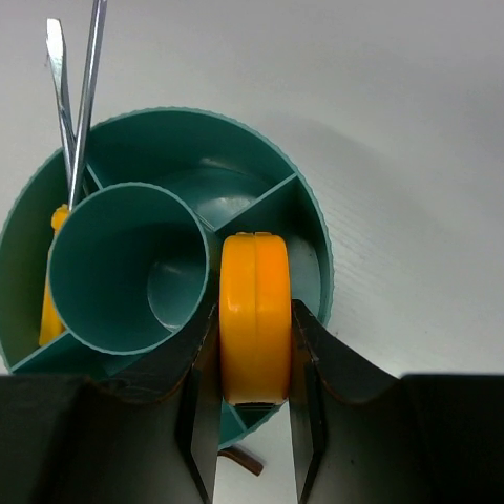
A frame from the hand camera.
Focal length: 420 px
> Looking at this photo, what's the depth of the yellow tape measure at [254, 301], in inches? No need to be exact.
5 in.
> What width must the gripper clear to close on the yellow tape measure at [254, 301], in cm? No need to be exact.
2 cm.
